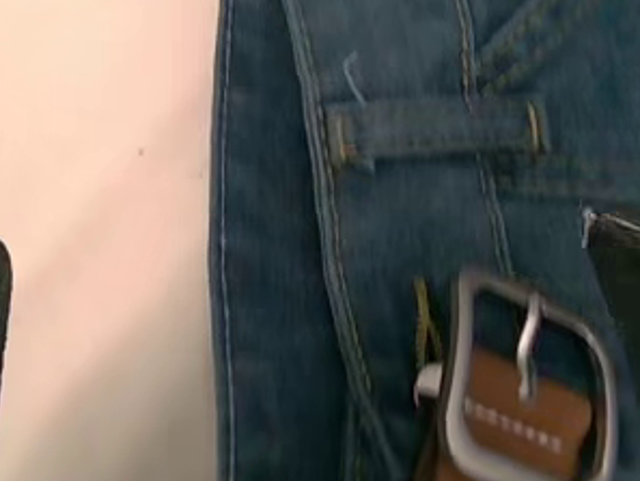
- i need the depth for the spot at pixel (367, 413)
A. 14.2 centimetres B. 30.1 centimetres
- A
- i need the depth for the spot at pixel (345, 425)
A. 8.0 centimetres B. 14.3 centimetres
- B
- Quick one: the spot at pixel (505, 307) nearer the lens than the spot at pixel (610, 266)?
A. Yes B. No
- B
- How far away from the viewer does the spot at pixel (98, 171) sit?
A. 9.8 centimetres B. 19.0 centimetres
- B
